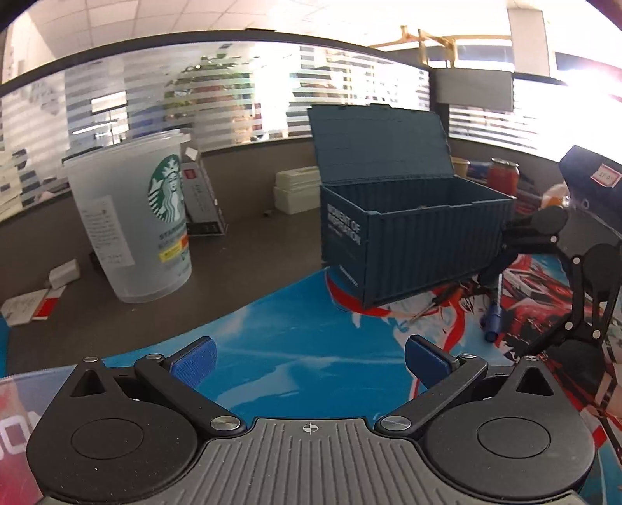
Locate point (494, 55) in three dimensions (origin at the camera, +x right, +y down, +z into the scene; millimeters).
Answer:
(2228, -2706, 2344)

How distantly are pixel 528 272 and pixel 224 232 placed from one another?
44.1 cm

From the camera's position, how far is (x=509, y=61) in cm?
222.2

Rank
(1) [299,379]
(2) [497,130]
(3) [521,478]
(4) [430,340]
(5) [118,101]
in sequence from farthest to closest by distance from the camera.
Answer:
(2) [497,130]
(5) [118,101]
(4) [430,340]
(1) [299,379]
(3) [521,478]

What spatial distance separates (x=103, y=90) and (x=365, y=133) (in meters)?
0.399

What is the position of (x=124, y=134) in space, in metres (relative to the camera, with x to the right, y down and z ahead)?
(-0.293, -0.216, 0.346)

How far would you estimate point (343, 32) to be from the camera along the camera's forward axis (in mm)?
2969

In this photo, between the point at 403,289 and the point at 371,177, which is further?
the point at 371,177

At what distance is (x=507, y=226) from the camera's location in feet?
0.923

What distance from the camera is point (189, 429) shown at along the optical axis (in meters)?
0.055

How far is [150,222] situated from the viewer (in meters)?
0.256

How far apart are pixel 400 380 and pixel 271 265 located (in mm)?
210

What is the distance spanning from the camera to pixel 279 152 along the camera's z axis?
48.7cm

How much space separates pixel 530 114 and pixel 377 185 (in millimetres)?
575

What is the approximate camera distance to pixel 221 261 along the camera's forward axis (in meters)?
0.364

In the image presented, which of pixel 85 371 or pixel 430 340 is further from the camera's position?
pixel 430 340

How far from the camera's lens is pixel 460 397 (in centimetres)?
7.1

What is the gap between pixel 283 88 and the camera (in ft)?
1.522

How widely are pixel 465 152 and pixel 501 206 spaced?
0.538 metres

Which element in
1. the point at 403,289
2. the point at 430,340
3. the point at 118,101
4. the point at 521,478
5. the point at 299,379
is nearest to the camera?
the point at 521,478

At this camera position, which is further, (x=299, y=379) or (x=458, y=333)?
(x=458, y=333)

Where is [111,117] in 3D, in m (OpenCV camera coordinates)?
(-0.311, -0.238, 0.321)

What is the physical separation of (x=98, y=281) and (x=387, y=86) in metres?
0.716
